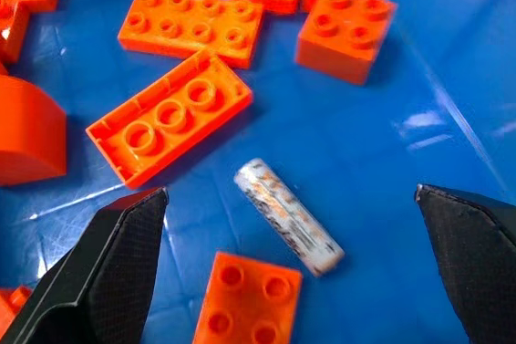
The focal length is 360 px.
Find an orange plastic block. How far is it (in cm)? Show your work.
Location: (153, 128)
Endpoints: (108, 161), (231, 70)
Apparent size = √((231 - 108)² + (161 - 70)²) = 153 px
True size ≈ 6.1 cm
Distance from the camera = focal length · true size / apparent size = 360 · 6.1 / 153 = 14.4 cm
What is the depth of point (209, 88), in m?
0.149
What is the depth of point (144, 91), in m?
0.146
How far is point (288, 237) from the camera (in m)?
0.125
